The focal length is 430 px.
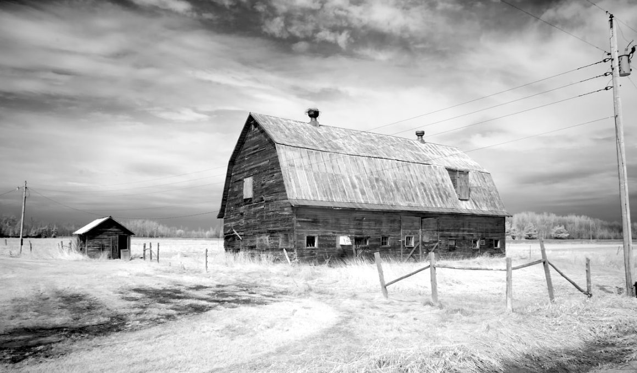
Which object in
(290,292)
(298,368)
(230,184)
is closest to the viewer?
(298,368)

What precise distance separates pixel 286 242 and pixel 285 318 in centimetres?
1247

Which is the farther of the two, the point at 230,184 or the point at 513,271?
the point at 230,184

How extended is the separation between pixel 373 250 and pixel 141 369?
19092 mm

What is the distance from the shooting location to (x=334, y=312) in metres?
10.4

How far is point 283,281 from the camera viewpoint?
1677 centimetres

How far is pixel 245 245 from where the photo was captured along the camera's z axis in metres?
25.3

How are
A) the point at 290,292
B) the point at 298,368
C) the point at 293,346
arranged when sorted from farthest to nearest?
the point at 290,292, the point at 293,346, the point at 298,368

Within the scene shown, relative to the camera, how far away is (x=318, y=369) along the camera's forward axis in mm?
5891

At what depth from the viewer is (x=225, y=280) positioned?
17.2 m

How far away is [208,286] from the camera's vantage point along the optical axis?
15305 mm

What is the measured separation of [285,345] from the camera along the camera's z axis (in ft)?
24.5

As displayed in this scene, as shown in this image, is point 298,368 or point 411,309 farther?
point 411,309

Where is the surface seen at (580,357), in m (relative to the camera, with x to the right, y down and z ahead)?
(4.34, 2.84, 7.14)

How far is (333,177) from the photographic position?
2408cm

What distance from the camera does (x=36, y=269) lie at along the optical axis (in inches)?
820

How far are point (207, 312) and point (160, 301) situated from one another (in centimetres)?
235

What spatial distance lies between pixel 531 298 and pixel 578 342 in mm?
5194

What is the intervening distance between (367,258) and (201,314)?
14792 mm

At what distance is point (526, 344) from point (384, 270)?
10266 millimetres

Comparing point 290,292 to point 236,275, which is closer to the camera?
point 290,292

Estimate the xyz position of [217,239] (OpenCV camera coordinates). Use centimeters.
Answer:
(-1872, 989, 7950)

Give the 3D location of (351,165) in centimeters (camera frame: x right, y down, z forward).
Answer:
(194, -125, 2550)
